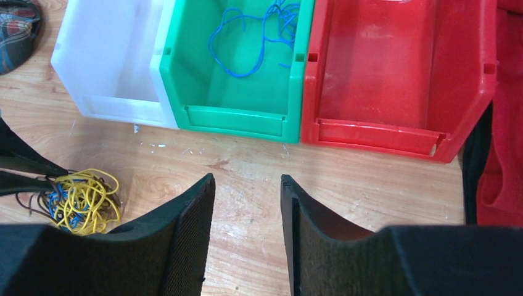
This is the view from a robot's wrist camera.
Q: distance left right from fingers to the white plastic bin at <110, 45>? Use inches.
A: Left: 6.6 inches.
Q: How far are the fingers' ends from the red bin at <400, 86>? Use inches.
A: About 7.5 inches.
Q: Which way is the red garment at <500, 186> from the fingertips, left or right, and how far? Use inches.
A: Right: 7.3 inches.
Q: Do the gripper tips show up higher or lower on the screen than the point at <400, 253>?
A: Higher.
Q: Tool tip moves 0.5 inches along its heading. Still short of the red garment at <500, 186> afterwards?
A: Yes.
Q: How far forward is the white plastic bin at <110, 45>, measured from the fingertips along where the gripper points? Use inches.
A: About 8.0 inches.
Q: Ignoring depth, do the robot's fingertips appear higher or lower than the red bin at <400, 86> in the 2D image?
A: Lower.
